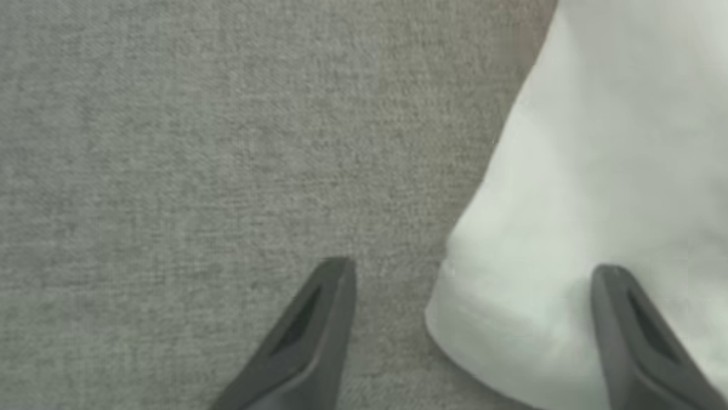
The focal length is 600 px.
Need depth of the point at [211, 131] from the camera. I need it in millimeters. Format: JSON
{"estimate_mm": 127}

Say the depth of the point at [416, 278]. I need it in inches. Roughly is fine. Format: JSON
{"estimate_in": 4}

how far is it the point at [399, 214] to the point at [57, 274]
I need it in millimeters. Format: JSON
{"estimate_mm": 63}

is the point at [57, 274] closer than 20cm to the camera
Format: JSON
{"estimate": true}

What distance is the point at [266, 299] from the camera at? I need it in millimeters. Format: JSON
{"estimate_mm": 113}

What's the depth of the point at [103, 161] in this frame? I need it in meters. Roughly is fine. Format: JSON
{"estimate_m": 0.12}

